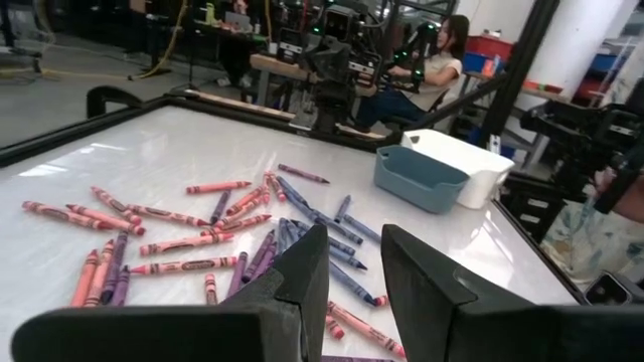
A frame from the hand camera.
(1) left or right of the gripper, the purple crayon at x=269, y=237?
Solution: left
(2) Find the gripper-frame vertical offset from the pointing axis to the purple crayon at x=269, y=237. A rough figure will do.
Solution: 13 centimeters down
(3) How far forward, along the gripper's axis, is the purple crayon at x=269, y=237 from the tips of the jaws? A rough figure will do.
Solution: about 23 centimeters
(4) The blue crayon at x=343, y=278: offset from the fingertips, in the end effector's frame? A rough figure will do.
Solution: 1 centimeter right / 15 centimeters down / 19 centimeters forward
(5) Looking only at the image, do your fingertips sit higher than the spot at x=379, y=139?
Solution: no
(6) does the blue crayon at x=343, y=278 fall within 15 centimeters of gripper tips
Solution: no
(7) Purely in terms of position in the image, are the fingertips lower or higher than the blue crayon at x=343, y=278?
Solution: higher
